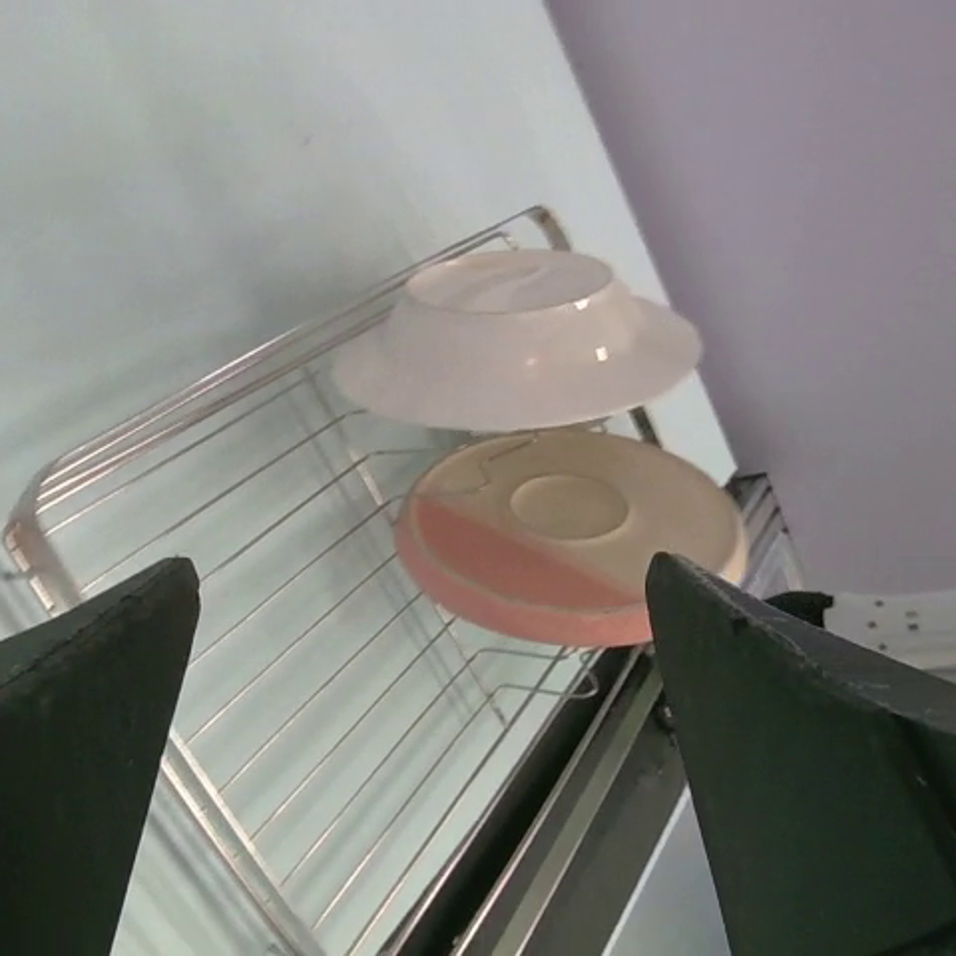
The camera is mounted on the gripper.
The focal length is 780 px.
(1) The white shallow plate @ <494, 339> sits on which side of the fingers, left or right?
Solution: right
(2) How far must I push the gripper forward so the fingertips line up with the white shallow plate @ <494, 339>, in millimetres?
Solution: 219
